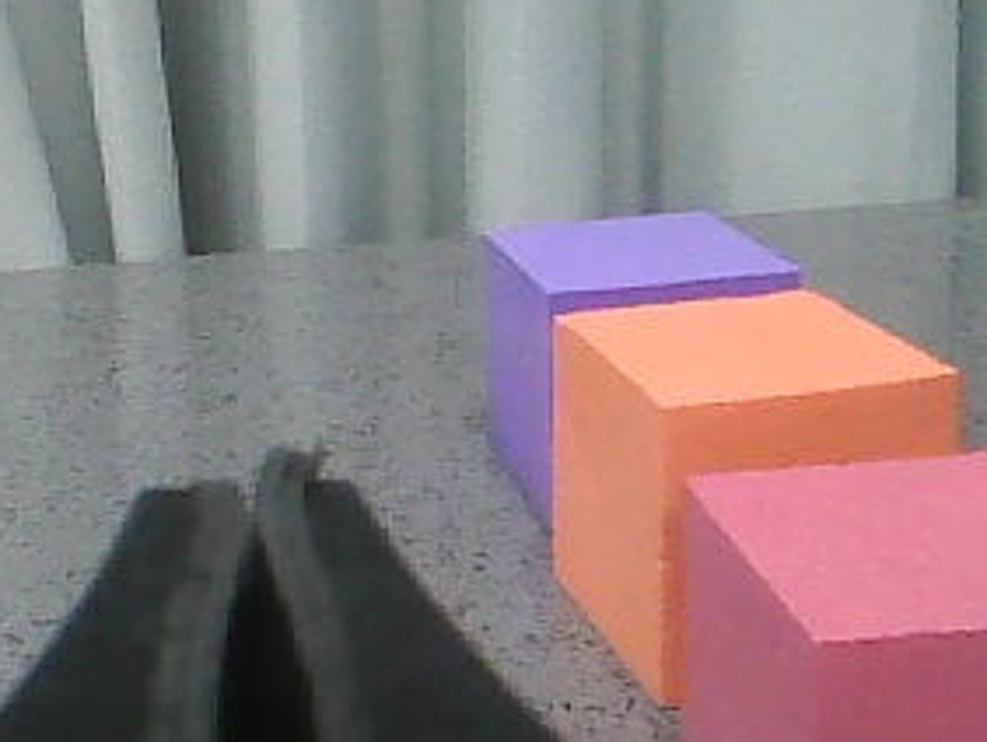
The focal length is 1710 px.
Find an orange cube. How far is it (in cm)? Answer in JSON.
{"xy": [677, 390], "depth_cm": 32.2}
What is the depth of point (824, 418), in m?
0.32
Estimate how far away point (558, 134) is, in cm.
66.9
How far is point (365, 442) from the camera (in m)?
0.47
